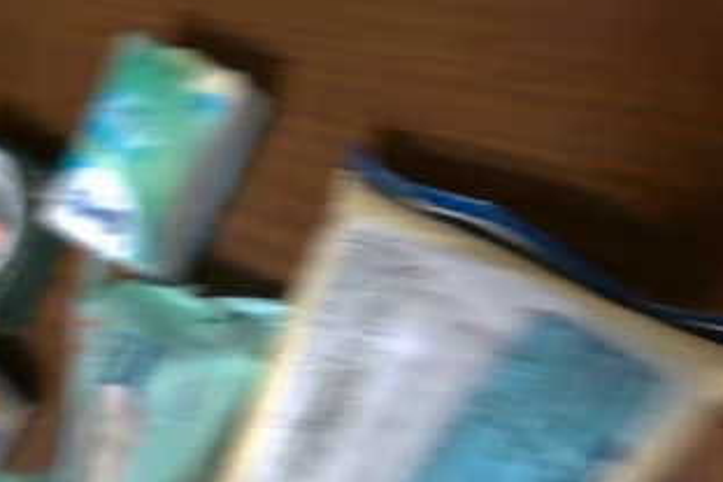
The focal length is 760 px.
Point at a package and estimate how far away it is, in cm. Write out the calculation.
Pixel: (177, 112)
Edge pixels: (108, 260), (203, 57)
Size in the image = sqrt((203 - 108)^2 + (260 - 57)^2) = 224 px
True size ≈ 7.4 cm
Distance from the camera = focal length * true size / size in the image = 760 * 7.4 / 224 = 25.1 cm
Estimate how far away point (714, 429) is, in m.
0.209
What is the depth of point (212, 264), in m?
0.271
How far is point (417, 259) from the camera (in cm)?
19.4
